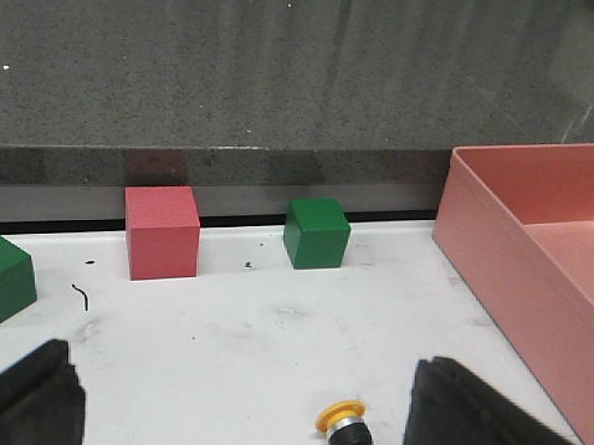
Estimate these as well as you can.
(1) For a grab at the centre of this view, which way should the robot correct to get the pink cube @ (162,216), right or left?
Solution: left
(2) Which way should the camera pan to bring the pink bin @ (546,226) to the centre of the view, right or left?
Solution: right
